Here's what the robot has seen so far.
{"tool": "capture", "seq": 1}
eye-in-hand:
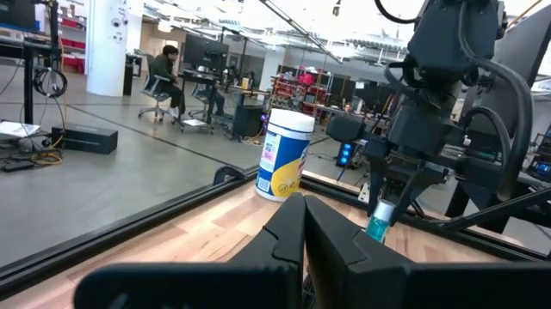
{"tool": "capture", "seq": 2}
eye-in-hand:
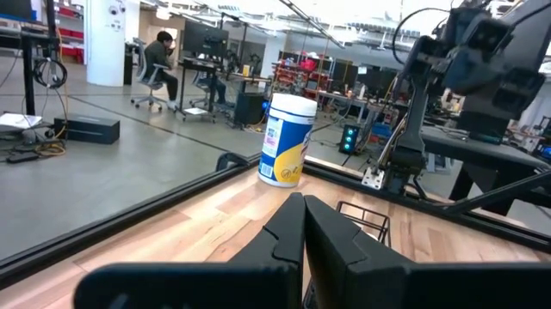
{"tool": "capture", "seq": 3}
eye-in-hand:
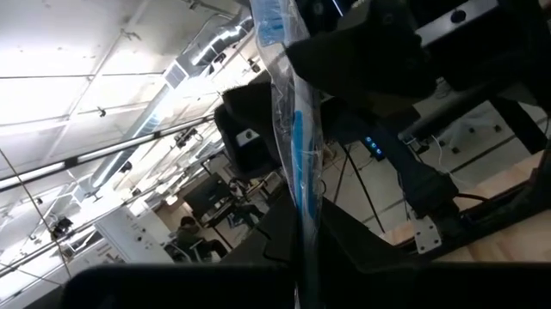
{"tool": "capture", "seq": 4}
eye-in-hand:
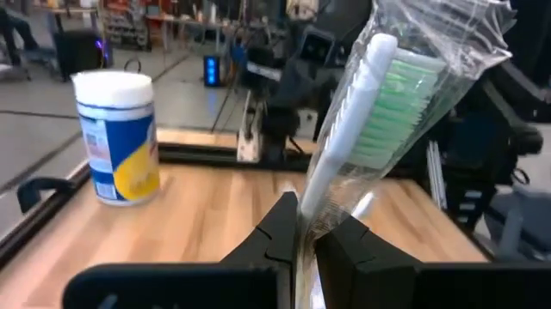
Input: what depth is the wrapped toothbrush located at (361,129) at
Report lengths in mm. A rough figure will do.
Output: approx. 72 millimetres
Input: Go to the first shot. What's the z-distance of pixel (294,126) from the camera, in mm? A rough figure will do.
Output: approx. 623 millimetres
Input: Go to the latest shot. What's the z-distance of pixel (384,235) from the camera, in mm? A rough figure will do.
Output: approx. 521 millimetres
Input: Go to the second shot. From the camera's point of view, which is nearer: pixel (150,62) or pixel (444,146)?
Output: pixel (444,146)
